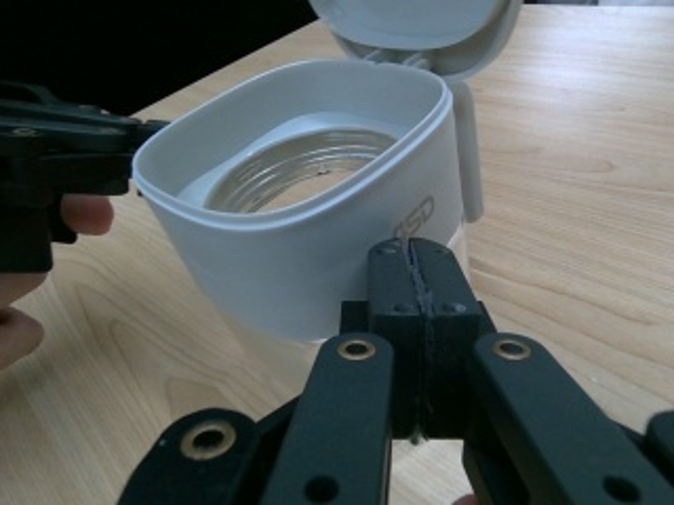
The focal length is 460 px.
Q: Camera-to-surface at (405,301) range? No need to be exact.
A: 81 mm
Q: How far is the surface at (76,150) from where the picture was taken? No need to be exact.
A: 143 mm
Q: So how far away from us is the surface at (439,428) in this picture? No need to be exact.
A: 80 mm
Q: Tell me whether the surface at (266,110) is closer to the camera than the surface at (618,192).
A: Yes
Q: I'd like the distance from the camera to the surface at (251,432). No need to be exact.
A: 59 mm
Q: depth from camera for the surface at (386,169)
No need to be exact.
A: 92 mm
